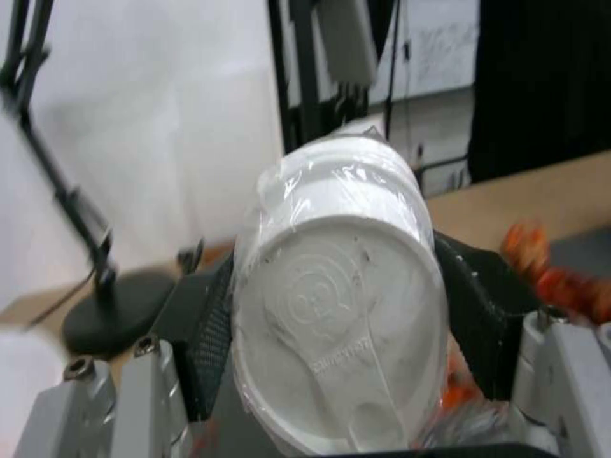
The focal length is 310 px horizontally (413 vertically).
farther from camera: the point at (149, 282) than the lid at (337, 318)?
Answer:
Yep.
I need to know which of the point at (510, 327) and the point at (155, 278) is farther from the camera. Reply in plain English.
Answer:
Of the pair the point at (510, 327) and the point at (155, 278), the one farther out is the point at (155, 278).
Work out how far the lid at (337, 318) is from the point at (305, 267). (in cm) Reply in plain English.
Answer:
The straight-line distance between the lid at (337, 318) and the point at (305, 267) is 1.7 centimetres.
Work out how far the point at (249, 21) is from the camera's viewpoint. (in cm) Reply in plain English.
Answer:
The point at (249, 21) is at a depth of 51.1 centimetres.
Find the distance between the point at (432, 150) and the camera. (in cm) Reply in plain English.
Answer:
From the viewpoint of this photo, the point at (432, 150) is 257.6 centimetres away.
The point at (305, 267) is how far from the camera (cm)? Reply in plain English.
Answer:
The depth of the point at (305, 267) is 10.5 centimetres.
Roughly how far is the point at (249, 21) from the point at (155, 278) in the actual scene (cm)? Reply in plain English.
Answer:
A string stretched from the point at (249, 21) to the point at (155, 278) would measure 34.2 centimetres.
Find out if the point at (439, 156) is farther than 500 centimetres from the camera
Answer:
Nope.
